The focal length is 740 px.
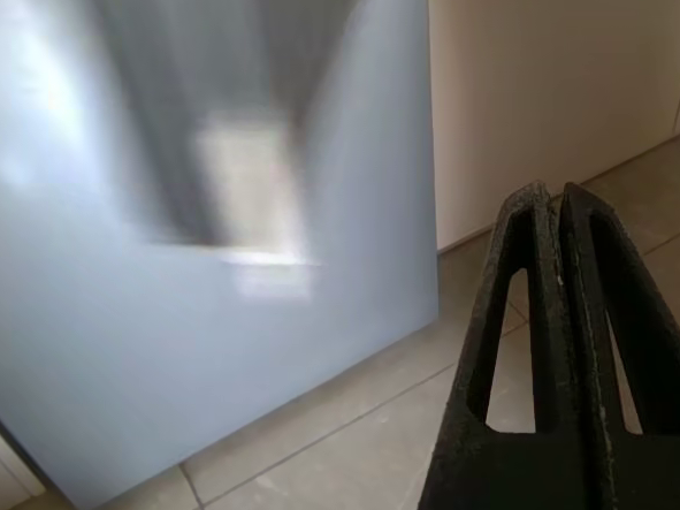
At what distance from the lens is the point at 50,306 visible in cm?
89.1

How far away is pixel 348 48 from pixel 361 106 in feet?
0.271

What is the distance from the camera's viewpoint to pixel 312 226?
1000 mm

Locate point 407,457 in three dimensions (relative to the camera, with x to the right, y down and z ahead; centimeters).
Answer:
(10.6, 30.7, 115.0)

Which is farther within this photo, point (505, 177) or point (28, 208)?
point (505, 177)

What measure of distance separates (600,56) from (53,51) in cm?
84.3

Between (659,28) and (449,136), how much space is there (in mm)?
451

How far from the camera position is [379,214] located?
41.26 inches

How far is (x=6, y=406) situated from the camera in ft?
3.135

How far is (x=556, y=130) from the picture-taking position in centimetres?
126.1

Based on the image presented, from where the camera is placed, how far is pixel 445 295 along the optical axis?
1329 mm

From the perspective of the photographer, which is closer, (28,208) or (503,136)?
(28,208)

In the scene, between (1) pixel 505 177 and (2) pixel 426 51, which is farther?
(1) pixel 505 177

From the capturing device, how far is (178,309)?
980 millimetres

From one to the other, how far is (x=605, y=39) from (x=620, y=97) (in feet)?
0.498

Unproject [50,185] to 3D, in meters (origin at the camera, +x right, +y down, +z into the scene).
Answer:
(-0.276, -0.069, 0.800)

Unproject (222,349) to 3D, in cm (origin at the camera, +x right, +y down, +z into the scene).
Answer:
(-15.0, 12.5, 106.2)

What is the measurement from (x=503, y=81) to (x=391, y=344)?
466 mm

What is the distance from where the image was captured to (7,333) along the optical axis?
889mm

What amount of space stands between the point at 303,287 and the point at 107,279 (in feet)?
0.856

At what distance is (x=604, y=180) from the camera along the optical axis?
1483 mm
